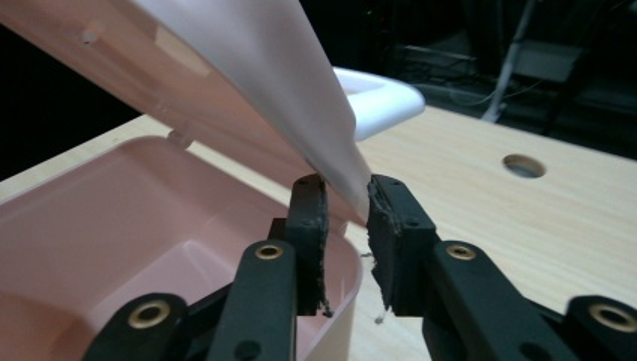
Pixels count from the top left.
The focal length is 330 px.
> How far from the camera would you say the lid near column 248, row 68 is (millimetres)? Number only.
67
> Depth estimate for the spot at pixel column 215, row 32, please. Measure in millimetres. Number only.
61
> From the camera, how far is the box near column 150, row 232 (millimetres)? Number only.
297
> Compute the depth of the spot at pixel column 401, row 134 in camera coordinates. Measure in millimetres. Number only.
477
> Checking: how far is the spot at pixel column 316, row 155 from the box near column 150, row 232 (millimetres)? Number only.
264
> How much distance lies between the spot at pixel column 241, row 233 and the lid near column 248, row 68, point to point (millimetres)? Number only.
234
> i need the depth for the spot at pixel column 269, row 65
Measure in millimetres. Number only.
71
